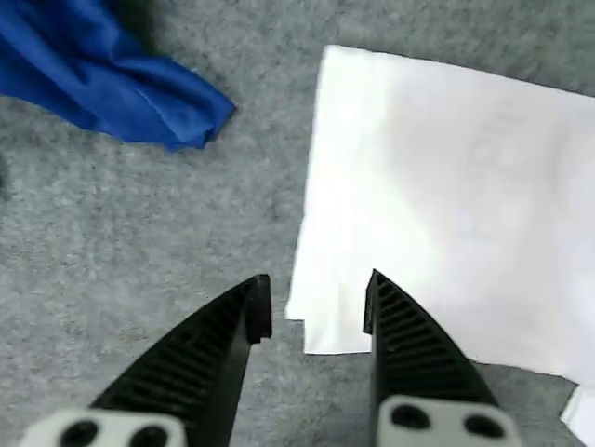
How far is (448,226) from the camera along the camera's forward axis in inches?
8.90

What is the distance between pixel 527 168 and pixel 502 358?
111 mm

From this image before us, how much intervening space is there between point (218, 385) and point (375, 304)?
46 millimetres

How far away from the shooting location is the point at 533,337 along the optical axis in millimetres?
244

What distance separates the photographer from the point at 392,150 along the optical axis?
21.5cm

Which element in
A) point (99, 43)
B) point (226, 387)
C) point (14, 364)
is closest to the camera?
point (226, 387)

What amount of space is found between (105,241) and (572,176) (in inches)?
9.71

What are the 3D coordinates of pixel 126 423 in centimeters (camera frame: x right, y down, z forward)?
(-2.7, 3.4, 7.1)

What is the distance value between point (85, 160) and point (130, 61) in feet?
0.21

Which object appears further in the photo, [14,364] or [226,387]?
[14,364]

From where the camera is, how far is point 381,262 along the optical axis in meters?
0.23

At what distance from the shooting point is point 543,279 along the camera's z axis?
0.23 meters

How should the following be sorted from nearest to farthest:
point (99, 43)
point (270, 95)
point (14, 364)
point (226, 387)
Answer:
point (226, 387), point (99, 43), point (270, 95), point (14, 364)

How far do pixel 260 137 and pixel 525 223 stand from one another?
5.80 inches

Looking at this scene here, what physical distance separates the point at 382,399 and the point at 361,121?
0.16m

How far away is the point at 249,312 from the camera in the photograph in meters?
0.12

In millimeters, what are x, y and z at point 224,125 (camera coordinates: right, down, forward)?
(-31, -46, 211)

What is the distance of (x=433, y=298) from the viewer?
0.775 ft

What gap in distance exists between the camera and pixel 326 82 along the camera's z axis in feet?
0.68

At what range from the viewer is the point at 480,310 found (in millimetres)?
239

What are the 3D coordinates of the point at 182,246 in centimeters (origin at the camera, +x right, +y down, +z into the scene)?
(-5.6, 1.5, 22.7)

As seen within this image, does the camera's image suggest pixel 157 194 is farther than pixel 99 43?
Yes
